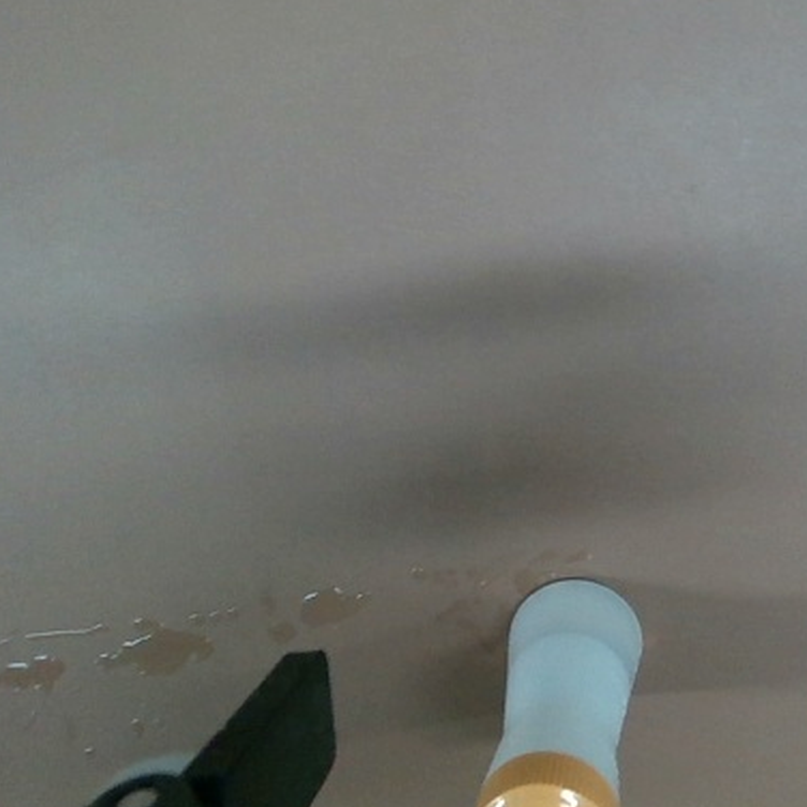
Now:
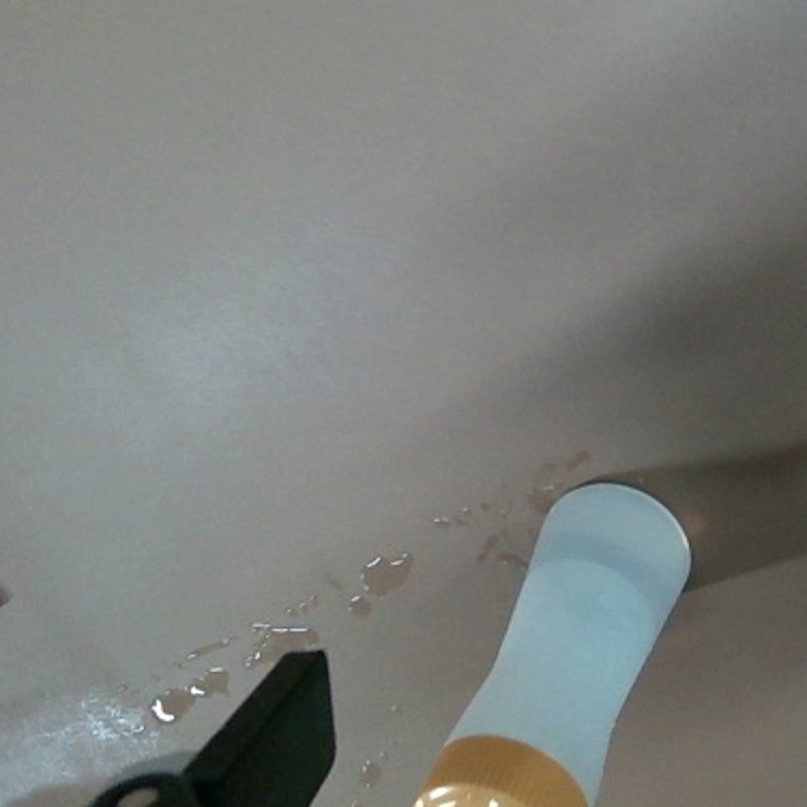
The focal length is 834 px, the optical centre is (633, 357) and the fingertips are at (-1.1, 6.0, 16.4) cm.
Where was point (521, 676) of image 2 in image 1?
[560, 712]
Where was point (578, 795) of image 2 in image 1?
out of view
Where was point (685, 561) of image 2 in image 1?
[638, 666]
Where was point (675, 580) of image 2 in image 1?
[633, 676]
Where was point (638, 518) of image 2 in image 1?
[619, 615]
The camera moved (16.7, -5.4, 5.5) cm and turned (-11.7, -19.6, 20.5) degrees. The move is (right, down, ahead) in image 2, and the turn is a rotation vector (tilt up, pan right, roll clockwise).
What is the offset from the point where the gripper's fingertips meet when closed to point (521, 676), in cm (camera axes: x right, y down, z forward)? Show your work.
Same point in image 1: (560, 712)
Lens distortion: small
With the camera's turn undone = (560, 712) rotated by (11.7, 19.6, -20.5) degrees = (940, 491)
Disparity in x = 940 − 521 = 419 px
Pixels from centre = 940 − 633 = 307 px
Depth = (focal length × move right − pixels from centre × move ahead) ÷ disparity = (834 × 16.7 − 307 × 5.5) ÷ 419 = (13927.8 − 1688.5) ÷ 419 = 12239.3 ÷ 419 = 29.2 cm
Right of the camera = (x − centre x) × depth ÷ focal length = (521 − 633) × 29.2 ÷ 834 = -3.9 cm
Down from the camera = (y − centre y) × depth ÷ focal length = (676 − 357) × 29.2 ÷ 834 = 11.2 cm
Offset = (right, down, depth) − fingertips = (-3.9, 11.2, 29.2) − (-1.1, 6.0, 16.4) = (-2.8, 5.2, 12.8) cm
Is that point where the fingertips would close? no
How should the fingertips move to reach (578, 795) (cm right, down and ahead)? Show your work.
Same point in image 1: out of view, so can't triangulate
Depth by eye ≈ 25.9 cm
Right of the camera = (x − centre x) × depth ÷ focal length = (578 − 633) × 25.9 ÷ 834 = -1.7 cm
Down from the camera = (y − centre y) × depth ÷ focal length = (795 − 357) × 25.9 ÷ 834 = 13.6 cm
Offset = (right, down, depth) − fingertips = (-1.7, 13.6, 25.9) − (-1.1, 6.0, 16.4) = (-0.6, 7.6, 9.5) cm
Is that point where the fingertips would close? no
